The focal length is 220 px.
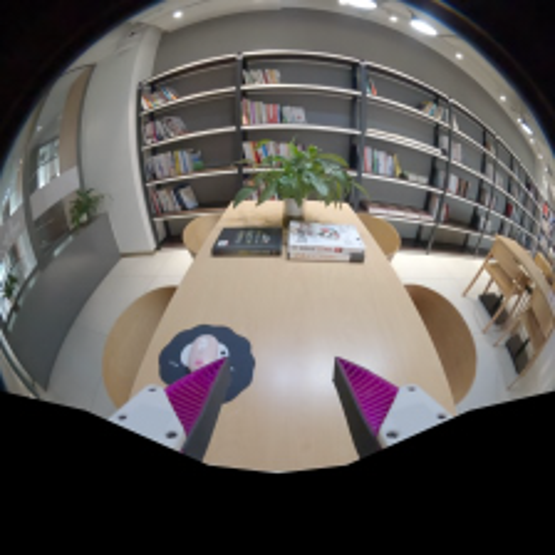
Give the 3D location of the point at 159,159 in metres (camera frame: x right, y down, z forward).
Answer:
(-1.249, -1.238, 1.787)

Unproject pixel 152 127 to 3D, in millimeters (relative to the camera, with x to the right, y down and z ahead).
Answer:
(-1314, -1562, 1543)

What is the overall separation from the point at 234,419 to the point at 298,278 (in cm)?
43.5

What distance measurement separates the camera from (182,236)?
8.513 ft

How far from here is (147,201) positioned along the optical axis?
1.985m

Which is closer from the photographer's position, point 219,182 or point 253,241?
point 253,241

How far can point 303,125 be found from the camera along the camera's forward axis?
1.558 meters

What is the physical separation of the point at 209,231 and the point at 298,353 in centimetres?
92.3

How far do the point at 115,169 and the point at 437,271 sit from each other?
12.380ft

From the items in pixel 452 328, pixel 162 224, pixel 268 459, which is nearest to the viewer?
pixel 268 459

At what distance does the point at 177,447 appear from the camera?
0.055 metres

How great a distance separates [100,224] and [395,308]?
2.789 m

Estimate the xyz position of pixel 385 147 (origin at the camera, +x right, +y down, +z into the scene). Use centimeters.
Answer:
(115.0, -138.8, 179.9)

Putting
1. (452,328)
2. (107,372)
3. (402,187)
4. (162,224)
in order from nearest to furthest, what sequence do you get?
1. (107,372)
2. (452,328)
3. (402,187)
4. (162,224)

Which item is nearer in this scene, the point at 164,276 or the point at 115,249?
the point at 164,276

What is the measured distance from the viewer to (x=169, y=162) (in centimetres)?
181.9

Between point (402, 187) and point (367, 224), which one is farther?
point (402, 187)

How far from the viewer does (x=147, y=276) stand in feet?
6.486

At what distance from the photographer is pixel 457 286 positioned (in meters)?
1.763

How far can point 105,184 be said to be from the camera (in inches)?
66.48

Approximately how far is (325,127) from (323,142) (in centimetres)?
32.4

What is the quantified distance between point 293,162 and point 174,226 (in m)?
2.289

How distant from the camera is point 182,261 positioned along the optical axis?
2.200m
